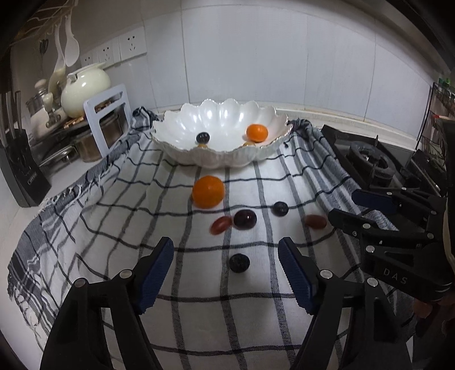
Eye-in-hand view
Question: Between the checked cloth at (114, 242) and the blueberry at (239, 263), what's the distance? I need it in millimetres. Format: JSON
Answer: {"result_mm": 175}

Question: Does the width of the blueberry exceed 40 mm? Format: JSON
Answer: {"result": false}

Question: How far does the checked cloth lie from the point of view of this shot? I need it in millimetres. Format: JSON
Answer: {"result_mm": 204}

